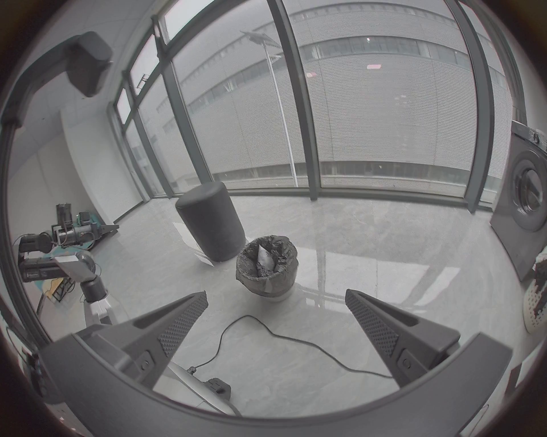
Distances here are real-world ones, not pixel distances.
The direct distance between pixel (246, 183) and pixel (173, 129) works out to 1.419 m.
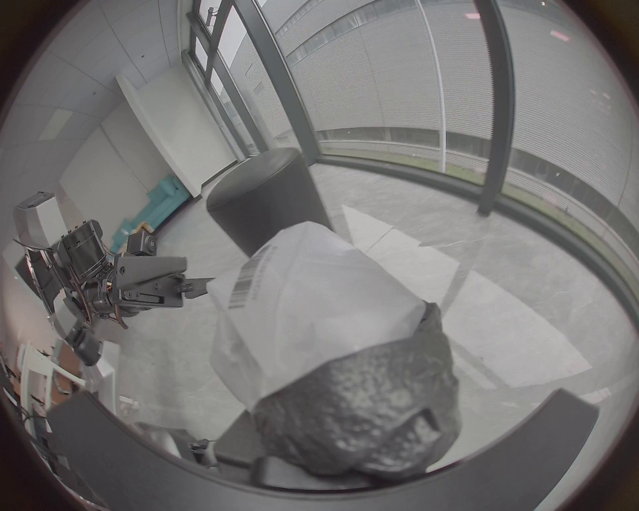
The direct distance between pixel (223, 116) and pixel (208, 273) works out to 3.346 m.
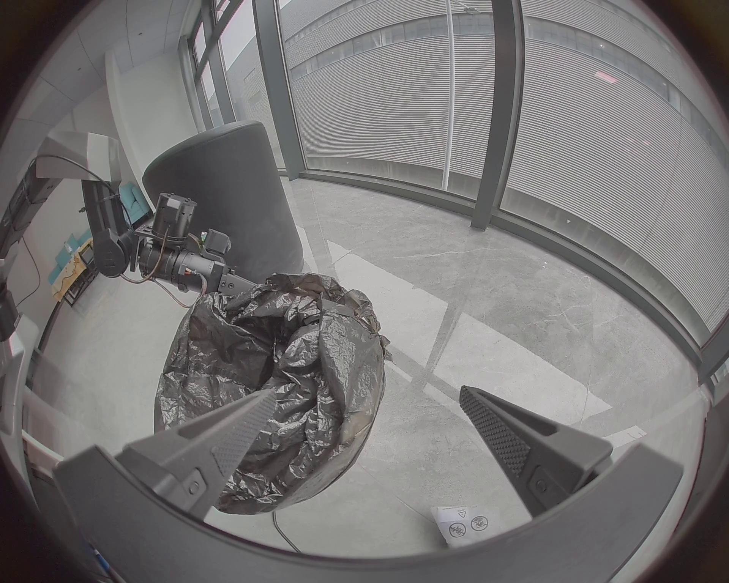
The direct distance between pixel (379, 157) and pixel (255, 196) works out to 0.871 m.
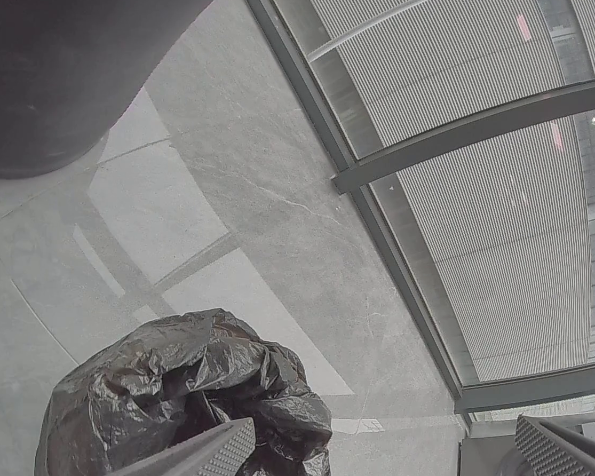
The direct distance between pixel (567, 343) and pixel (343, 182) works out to 1.339 m.
